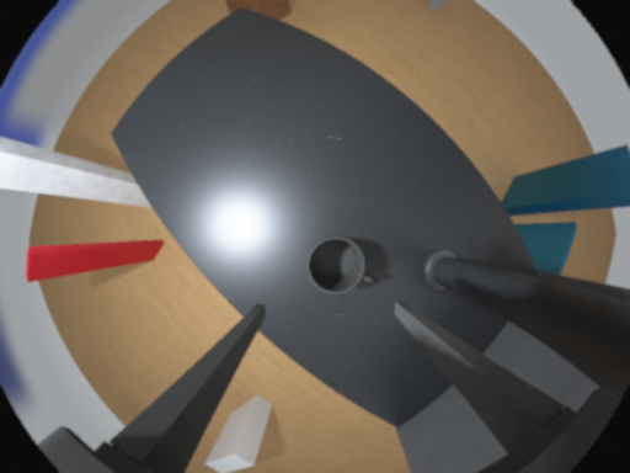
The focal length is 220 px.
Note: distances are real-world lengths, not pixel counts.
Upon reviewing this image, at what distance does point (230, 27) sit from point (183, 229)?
0.660 metres

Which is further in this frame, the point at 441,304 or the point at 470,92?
the point at 470,92

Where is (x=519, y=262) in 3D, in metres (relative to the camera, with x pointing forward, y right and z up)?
(0.412, 0.579, -0.075)

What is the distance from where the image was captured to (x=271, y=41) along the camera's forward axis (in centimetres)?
42.3

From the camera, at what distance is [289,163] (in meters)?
0.428

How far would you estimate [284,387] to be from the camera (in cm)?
138.5

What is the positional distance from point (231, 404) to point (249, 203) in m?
1.932

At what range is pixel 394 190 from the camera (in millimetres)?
422

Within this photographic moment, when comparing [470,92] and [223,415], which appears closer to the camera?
[470,92]

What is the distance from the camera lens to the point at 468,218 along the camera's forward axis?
41.7 cm

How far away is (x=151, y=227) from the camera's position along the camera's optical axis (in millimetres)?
1397

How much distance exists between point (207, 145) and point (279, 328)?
44.8 centimetres

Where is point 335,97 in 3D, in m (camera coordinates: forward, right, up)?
(0.422, 0.046, 0.316)

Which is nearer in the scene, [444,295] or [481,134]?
[444,295]

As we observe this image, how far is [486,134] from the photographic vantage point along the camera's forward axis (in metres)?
1.290

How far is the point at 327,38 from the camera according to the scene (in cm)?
131.9

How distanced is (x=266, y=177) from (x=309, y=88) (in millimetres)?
242
